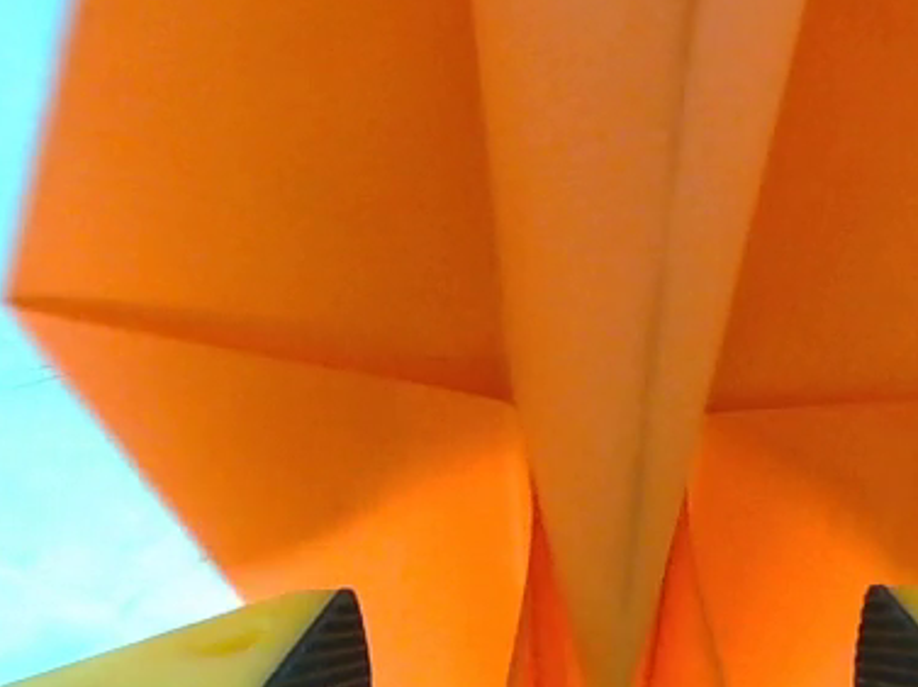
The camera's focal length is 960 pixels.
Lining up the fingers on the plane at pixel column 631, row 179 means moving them 0.2 centimeters to the right and 4.0 centimeters up.
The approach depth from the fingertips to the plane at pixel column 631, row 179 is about 1.8 centimeters.
